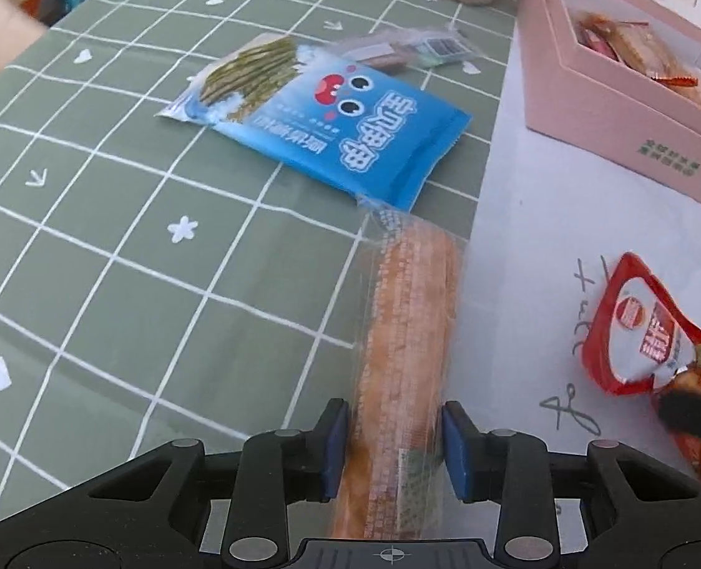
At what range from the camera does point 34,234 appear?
19.2 cm

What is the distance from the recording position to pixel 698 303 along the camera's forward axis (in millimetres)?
226

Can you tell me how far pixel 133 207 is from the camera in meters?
0.206

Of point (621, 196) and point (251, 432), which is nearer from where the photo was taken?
point (251, 432)

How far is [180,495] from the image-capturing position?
7.2 cm

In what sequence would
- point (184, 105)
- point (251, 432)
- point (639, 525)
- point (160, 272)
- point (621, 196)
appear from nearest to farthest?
point (639, 525) → point (251, 432) → point (160, 272) → point (184, 105) → point (621, 196)

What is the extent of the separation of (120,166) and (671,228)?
331 mm

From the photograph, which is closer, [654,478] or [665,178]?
[654,478]

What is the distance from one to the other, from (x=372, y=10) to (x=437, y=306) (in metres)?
0.274

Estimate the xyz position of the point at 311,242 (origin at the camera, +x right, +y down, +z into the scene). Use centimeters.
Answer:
(-1.8, -1.9, 20.8)

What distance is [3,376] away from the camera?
0.520 ft

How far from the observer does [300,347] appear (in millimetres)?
185

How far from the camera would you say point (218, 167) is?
0.733 feet

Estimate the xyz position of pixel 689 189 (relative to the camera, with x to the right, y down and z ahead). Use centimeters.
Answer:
(23.9, -7.1, 26.5)

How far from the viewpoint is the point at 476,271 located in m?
0.213

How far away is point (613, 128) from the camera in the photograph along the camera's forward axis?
0.248 m

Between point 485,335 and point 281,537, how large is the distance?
15.2cm

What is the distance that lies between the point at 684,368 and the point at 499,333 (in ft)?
0.280

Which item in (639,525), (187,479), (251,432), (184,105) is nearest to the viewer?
(639,525)

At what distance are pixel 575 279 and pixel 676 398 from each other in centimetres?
8.6

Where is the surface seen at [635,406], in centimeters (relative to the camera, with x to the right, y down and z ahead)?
(13.6, 5.8, 18.9)

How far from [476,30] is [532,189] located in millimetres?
175

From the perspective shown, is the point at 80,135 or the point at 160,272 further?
the point at 80,135
